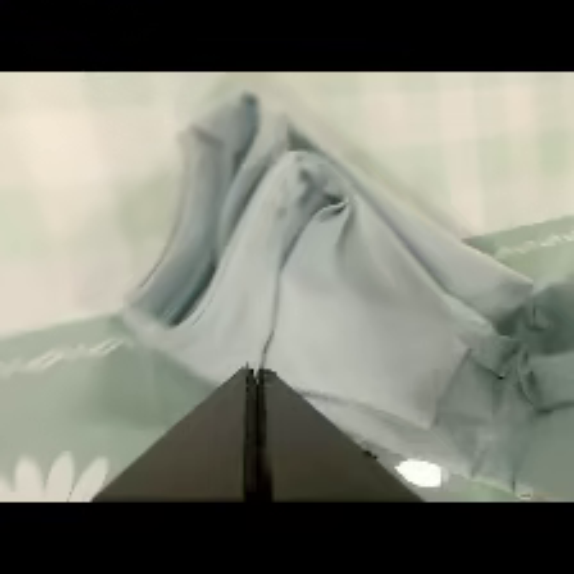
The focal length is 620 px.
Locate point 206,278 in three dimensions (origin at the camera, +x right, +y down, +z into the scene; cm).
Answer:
(-3.8, -1.2, 38.6)

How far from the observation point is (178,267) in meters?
0.376

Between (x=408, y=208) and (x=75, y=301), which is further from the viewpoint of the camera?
(x=408, y=208)

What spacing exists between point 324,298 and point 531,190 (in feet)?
0.792

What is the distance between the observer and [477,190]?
0.505 metres

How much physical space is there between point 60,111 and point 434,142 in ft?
0.923

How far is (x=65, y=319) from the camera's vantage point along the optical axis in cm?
34.4

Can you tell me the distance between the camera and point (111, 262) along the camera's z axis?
1.166 ft

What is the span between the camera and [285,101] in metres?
0.409

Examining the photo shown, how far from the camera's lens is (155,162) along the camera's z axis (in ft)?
1.199

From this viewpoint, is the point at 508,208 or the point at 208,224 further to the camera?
the point at 508,208

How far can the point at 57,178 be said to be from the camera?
0.338 metres

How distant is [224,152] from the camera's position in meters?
0.388

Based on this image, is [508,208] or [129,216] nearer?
[129,216]

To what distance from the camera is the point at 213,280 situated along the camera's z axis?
38.8cm

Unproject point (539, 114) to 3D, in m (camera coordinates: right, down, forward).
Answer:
(0.238, -0.161, 0.539)

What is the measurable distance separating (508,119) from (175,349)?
348 millimetres

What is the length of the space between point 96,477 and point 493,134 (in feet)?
1.328

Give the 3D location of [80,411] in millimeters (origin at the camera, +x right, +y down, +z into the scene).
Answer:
(-106, 65, 350)

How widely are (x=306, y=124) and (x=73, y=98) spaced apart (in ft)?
0.508

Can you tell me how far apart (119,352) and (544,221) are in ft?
1.307
